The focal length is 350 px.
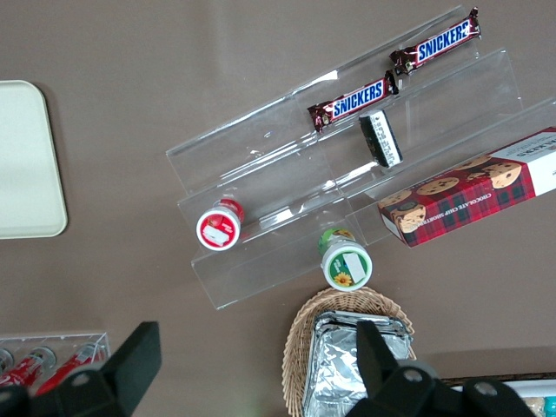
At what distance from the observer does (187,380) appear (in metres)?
0.664

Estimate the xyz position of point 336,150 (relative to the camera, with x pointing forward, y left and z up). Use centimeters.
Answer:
(57.0, -8.8, 9.1)

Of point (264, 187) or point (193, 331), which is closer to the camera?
point (264, 187)

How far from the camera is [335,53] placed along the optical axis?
533 millimetres

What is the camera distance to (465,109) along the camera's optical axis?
1.810 feet

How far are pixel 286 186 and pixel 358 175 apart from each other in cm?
12.2

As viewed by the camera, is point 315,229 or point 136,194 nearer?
point 315,229

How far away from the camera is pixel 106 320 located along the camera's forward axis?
0.645 m

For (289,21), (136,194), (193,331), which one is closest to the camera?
(289,21)

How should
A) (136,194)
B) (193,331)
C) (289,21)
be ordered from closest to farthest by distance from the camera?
(289,21) < (136,194) < (193,331)

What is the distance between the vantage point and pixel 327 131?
0.536m

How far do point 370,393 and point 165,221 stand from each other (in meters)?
0.533

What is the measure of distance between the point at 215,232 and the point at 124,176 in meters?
0.255

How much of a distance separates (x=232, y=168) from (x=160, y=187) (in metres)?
0.128

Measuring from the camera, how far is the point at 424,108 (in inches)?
21.75

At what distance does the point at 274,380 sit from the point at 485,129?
57.6cm

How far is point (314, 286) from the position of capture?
624 millimetres

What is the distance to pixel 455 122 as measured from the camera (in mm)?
556

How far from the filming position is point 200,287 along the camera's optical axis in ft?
2.039

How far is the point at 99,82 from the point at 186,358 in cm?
50.6

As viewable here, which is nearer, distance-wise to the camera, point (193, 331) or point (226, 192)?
point (226, 192)

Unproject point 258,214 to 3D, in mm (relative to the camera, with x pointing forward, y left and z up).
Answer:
(584, 42, -14)

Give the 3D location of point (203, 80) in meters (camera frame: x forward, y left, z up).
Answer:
(0.543, 0.125, 0.198)
